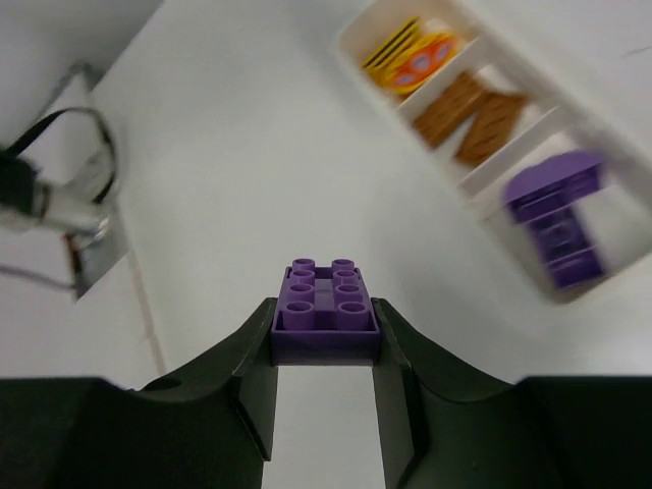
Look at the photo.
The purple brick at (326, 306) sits 128 mm from the camera.
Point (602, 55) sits 295 mm from the camera.
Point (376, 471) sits 310 mm from the camera.
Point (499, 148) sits 308 mm from the camera.
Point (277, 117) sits 447 mm from the camera.
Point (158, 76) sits 584 mm from the camera.
